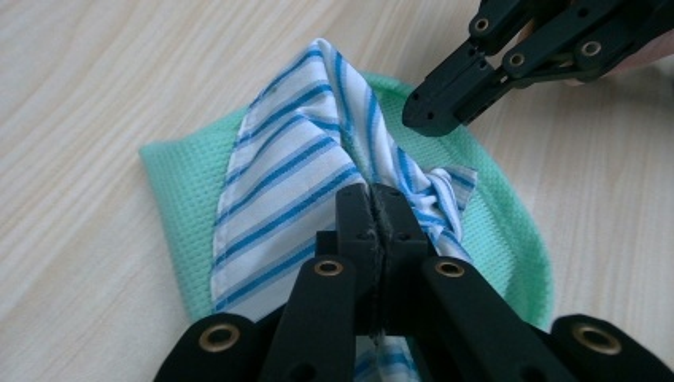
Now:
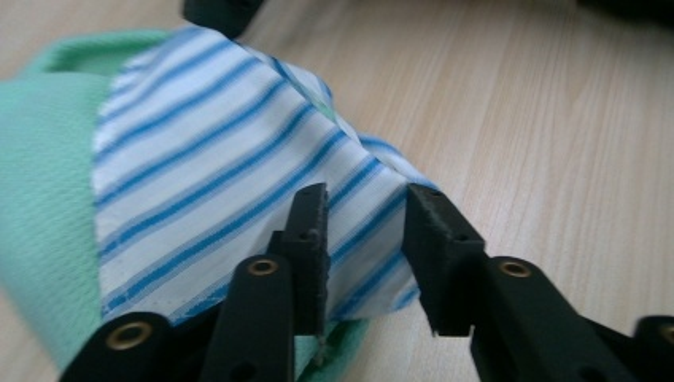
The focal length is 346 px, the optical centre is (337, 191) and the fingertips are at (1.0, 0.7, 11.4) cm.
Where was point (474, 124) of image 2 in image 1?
[527, 205]
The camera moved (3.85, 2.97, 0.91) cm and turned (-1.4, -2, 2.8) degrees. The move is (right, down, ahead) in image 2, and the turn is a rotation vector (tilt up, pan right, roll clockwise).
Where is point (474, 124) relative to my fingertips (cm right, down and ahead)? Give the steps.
Match in image 1: (527, 205)
Lens distortion: small
With the camera's turn undone = (527, 205) rotated by (1.4, 2, -2.8) degrees = (543, 187)
Shift in x = 543 − 474 = 69 px
Pixels from centre = 543 − 337 = 206 px
Depth = (focal length × move right − pixels from centre × move ahead) / shift = (346 × 3.85 − 206 × 0.91) / 69 = (1332.1 − 187.46) / 69 = 1144.64 / 69 = 16.6 cm
Right of the camera = (x − centre x) × depth / focal length = (474 − 337) × 16.6 / 346 = 6.6 cm
Down from the camera = (y − centre y) × depth / focal length = (124 − 191) × 16.6 / 346 = -3.2 cm
Offset = (right, down, depth) − fingertips = (6.6, -3.2, 16.6) − (1.0, 0.7, 11.4) = (5.6, -3.9, 5.2) cm
Between the fingers? no
